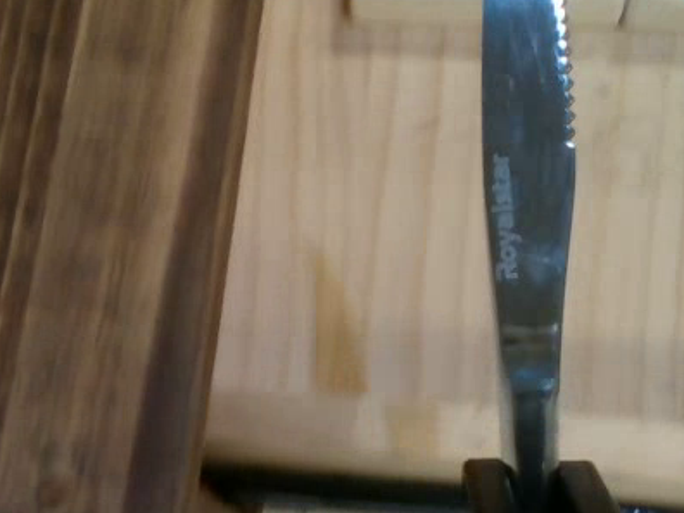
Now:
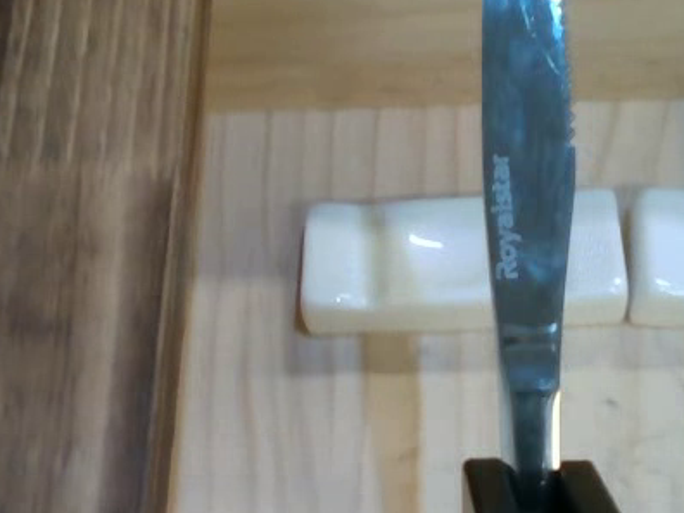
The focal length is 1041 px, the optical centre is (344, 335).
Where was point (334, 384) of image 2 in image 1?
[370, 65]
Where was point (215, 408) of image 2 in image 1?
[267, 79]
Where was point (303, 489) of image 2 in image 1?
[339, 147]
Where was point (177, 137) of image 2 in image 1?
out of view
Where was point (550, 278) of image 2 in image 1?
moved
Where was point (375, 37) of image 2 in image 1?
out of view
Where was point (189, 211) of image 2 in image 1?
out of view
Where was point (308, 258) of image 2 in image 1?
out of view
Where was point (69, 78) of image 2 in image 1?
out of view
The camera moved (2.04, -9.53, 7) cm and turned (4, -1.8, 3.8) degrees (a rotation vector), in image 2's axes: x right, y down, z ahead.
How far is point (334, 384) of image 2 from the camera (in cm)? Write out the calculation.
Match in image 1: (370, 65)
Lens distortion: small
With the camera's turn undone = (370, 65) rotated by (-4, 1.8, -3.8) degrees = (387, 139)
Parallax in y = 139 - 384 = -245 px
Pixels from centre = 139 - 335 = -196 px
Depth = (focal length * move down - pixels from centre * move ahead) / parallax = (1041 * (-9.53) - (-196) * 7) / (-245) = (-9920.73 - (-1372)) / (-245) = -8548.73 / (-245) = 34.9 cm
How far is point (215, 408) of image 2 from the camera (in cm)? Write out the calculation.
Match in image 1: (267, 79)
Lens distortion: small
With the camera's turn undone = (267, 79) rotated by (-4, 1.8, -3.8) degrees = (287, 160)
Parallax in y = 160 - 408 = -248 px
Pixels from centre = 160 - 335 = -175 px
Depth = (focal length * move down - pixels from centre * move ahead) / parallax = (1041 * (-9.53) - (-175) * 7) / (-248) = (-9920.73 - (-1225)) / (-248) = -8695.73 / (-248) = 35.1 cm
